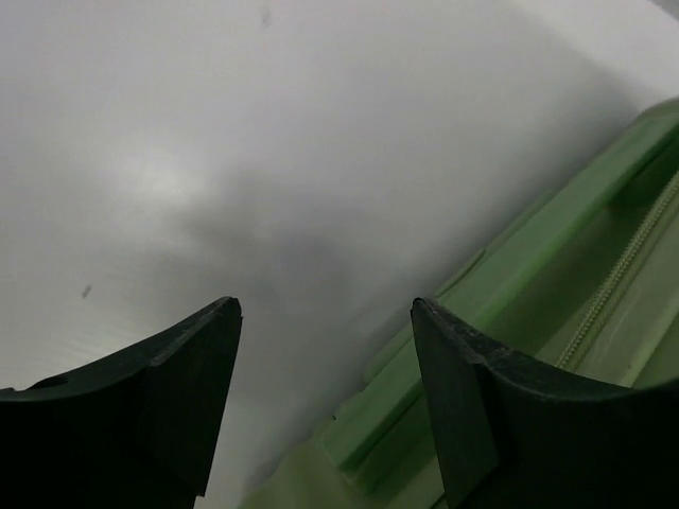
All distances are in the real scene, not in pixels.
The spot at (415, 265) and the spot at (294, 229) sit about 78 millimetres from each other.
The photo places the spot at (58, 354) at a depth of 205 millimetres.
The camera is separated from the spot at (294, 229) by 234 millimetres.
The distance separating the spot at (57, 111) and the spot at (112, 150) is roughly 29 millimetres.
